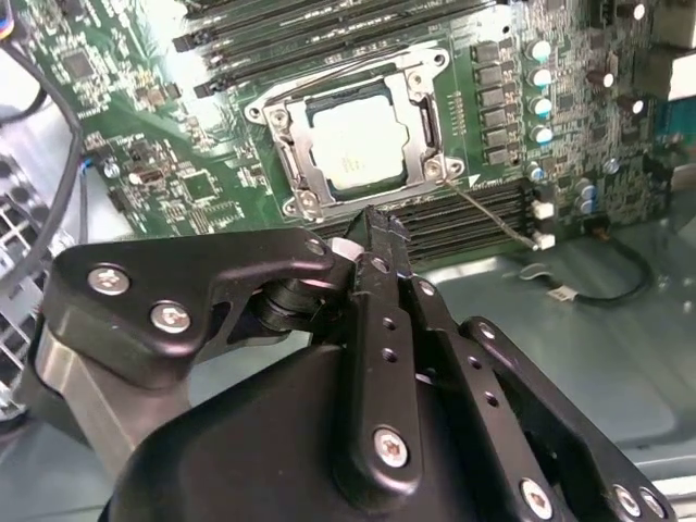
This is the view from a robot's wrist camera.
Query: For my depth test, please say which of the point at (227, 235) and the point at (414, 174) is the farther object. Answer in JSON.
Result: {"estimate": "point at (414, 174)"}
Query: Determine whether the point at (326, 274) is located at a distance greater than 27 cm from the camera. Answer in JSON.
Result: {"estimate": false}
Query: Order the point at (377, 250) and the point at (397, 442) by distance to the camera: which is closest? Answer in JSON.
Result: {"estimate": "point at (397, 442)"}
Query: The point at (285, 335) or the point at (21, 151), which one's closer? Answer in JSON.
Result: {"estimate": "point at (285, 335)"}
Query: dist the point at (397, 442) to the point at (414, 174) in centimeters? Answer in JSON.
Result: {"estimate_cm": 18}
